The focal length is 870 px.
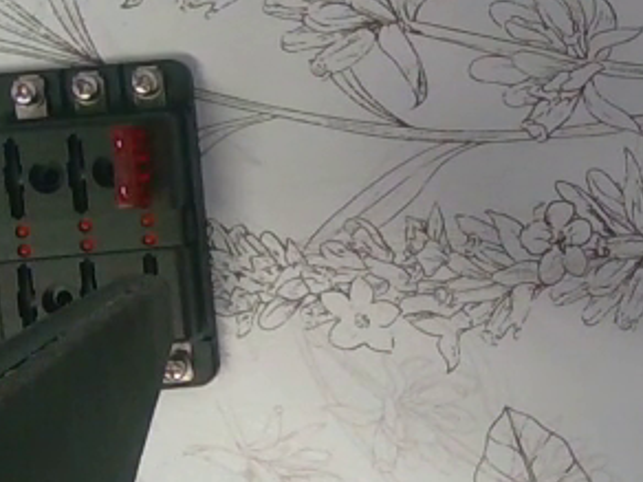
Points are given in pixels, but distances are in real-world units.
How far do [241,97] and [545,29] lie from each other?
0.272ft

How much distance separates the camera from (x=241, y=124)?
232mm

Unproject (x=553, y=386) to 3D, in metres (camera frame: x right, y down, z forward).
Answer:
(0.063, 0.040, 0.232)

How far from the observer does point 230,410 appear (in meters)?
0.24

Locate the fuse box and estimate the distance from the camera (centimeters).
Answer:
(62, 181), 21.6 centimeters

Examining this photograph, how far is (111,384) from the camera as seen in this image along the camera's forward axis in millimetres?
127

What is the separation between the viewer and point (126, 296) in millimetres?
135

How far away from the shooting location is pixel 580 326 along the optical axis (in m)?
0.23

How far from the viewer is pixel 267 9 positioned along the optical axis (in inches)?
9.01

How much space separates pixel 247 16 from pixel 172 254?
6.6 cm

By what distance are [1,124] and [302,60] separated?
3.10 inches

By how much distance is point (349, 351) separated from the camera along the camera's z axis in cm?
23.5

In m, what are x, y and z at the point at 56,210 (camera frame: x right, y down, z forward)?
(-0.063, -0.008, 0.217)

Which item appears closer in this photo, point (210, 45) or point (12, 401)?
point (12, 401)

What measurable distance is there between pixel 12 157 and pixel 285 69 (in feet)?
0.23

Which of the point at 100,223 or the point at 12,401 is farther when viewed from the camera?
the point at 100,223

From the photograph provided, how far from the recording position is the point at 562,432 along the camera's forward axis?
23.3 cm
